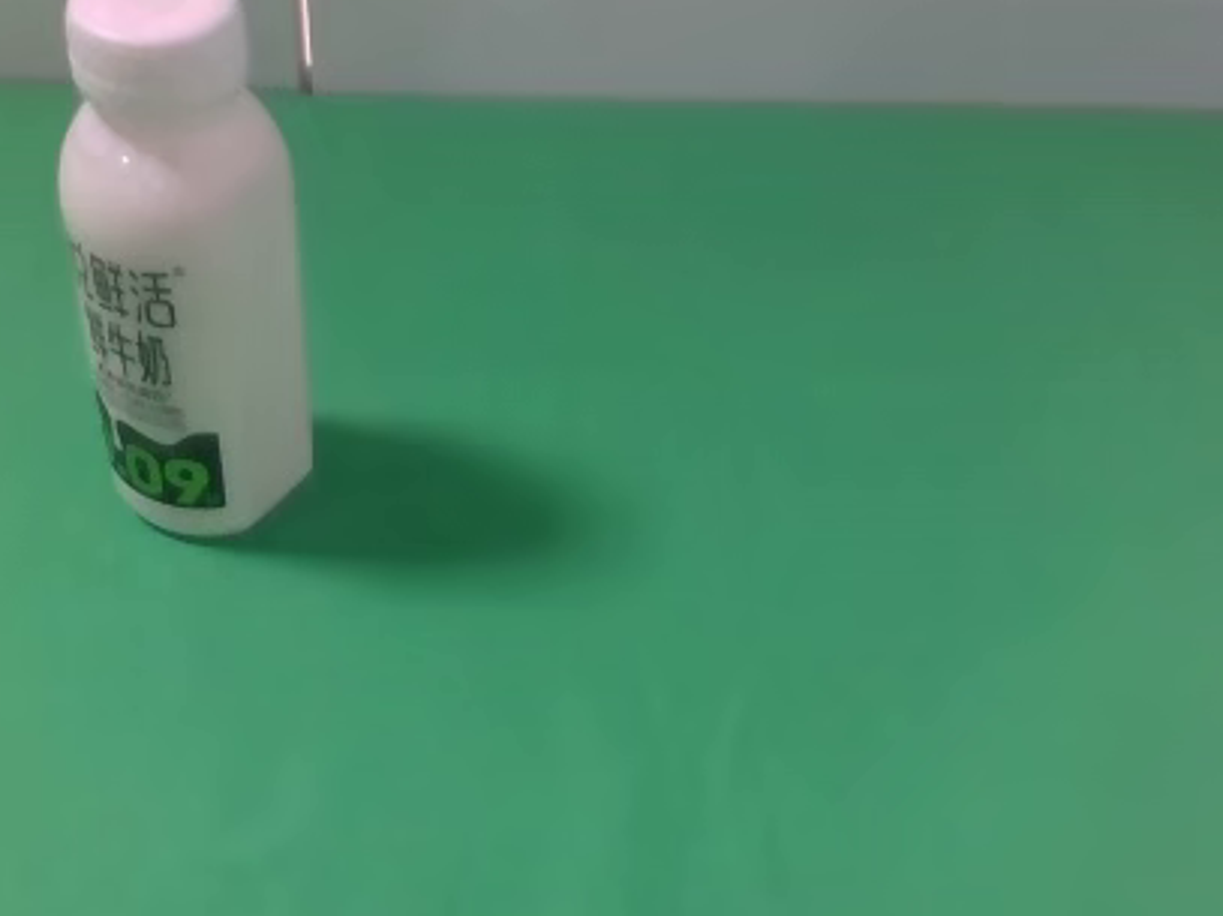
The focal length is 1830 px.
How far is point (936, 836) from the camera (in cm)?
43.7
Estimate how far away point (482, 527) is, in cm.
51.0
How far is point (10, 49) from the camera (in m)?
0.66
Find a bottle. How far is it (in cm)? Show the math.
Location: (178, 262)
Edge pixels: (72, 255), (296, 237)
Span in pixels = sqrt((296 - 72)**2 + (255 - 237)**2) = 225 px
Physical span ~ 5.5 cm
Depth = focal length * physical span / span in pixels = 1830 * 5.5 / 225 = 44.7 cm
